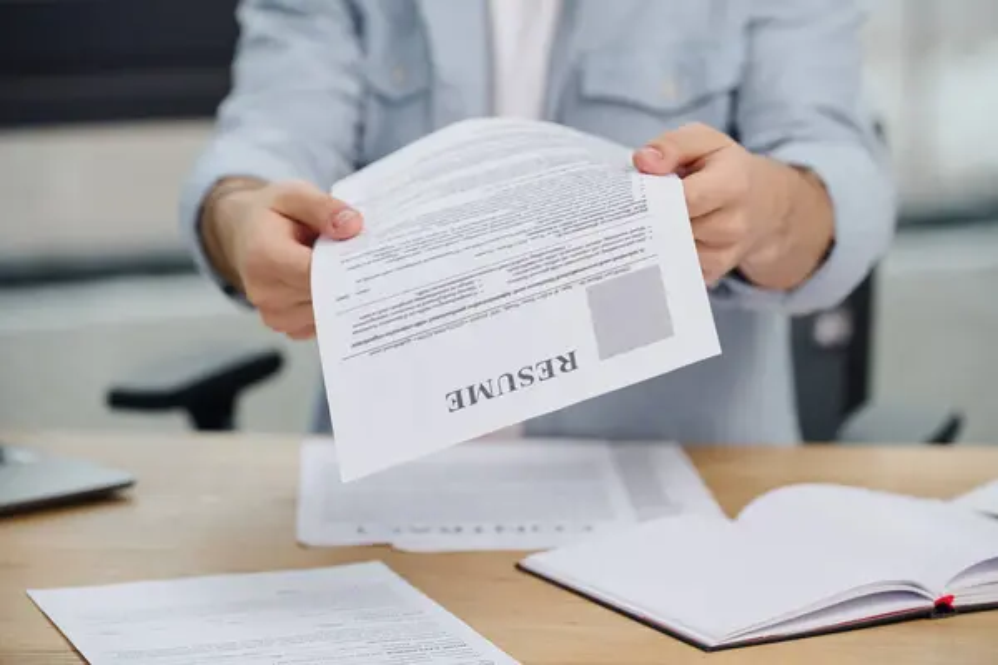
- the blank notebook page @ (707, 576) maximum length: 20 cm
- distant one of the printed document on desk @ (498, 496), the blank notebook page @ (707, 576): the printed document on desk
